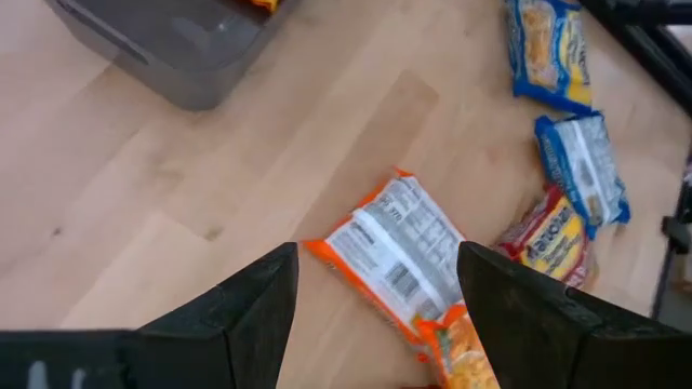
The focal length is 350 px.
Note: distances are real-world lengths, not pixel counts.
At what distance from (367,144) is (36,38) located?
261mm

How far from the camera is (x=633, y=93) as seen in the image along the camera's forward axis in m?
0.49

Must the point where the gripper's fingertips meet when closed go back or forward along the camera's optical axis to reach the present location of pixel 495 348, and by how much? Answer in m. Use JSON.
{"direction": "back", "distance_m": 0.026}

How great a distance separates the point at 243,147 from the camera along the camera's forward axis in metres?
0.29

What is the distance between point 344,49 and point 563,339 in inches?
12.80

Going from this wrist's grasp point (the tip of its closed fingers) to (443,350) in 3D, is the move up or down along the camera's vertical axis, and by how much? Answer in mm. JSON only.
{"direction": "down", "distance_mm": 96}

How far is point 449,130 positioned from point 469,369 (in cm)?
22.5

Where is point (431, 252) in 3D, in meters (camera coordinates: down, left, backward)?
(0.046, -0.070, -0.296)

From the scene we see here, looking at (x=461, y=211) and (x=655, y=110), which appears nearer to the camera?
(x=461, y=211)

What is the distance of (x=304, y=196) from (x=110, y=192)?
0.14 m

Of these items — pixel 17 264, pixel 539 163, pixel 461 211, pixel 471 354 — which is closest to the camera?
pixel 17 264

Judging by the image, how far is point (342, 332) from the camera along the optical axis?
0.29 meters

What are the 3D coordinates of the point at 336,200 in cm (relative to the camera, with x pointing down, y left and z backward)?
(0.2, 1.0, -30.7)

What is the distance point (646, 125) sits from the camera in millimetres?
489

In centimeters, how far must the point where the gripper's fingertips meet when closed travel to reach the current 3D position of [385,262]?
17.7

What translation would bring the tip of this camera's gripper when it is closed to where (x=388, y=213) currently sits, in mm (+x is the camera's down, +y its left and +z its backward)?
(-6, -23, -180)

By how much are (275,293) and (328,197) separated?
226mm

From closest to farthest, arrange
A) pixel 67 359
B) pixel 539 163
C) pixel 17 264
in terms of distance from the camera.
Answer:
pixel 67 359
pixel 17 264
pixel 539 163

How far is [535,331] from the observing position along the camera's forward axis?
0.07 metres

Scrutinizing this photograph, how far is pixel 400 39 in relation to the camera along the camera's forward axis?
36.1 cm

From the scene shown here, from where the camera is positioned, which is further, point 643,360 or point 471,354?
point 471,354

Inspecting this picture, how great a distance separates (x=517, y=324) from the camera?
7.4 cm

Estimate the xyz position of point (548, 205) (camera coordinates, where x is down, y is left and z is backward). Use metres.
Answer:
(0.008, -0.204, -0.354)

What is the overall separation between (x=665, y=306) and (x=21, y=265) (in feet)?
2.14

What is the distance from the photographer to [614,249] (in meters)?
0.42

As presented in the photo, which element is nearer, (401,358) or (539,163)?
(401,358)

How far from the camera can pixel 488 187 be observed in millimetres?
370
